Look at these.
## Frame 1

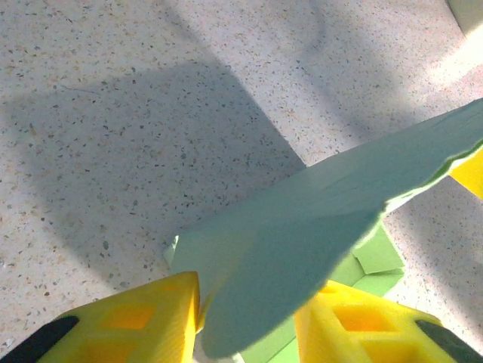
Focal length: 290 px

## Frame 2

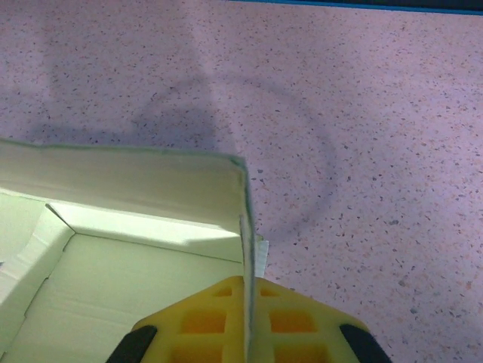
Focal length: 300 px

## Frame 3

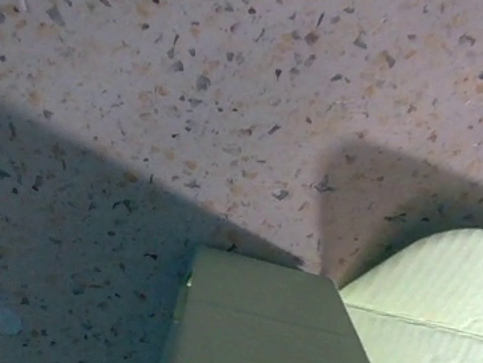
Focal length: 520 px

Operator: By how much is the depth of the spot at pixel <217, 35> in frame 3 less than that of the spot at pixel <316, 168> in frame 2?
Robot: 4.5 inches
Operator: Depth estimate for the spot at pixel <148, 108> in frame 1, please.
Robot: 9.2 inches
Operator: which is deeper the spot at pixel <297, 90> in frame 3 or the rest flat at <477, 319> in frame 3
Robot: the rest flat at <477, 319> in frame 3
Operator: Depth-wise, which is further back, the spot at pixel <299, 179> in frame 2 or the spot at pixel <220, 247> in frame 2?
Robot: the spot at pixel <299, 179> in frame 2
